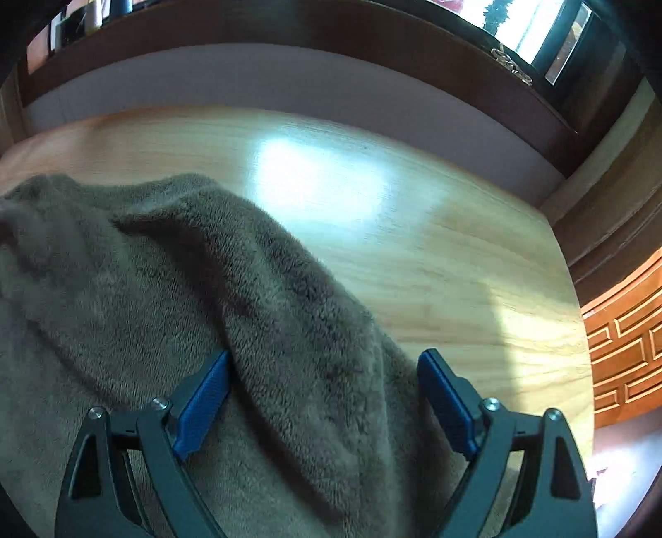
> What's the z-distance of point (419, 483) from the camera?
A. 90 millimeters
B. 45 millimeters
A. 90 millimeters
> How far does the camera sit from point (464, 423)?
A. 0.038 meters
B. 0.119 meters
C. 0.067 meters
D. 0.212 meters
C. 0.067 meters
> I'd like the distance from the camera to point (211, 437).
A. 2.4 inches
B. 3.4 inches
B. 3.4 inches
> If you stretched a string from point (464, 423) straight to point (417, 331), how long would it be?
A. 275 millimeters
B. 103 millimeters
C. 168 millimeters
B. 103 millimeters
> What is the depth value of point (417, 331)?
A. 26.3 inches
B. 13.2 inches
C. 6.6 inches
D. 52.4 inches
C. 6.6 inches
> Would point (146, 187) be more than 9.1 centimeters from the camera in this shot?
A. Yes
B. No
A. Yes
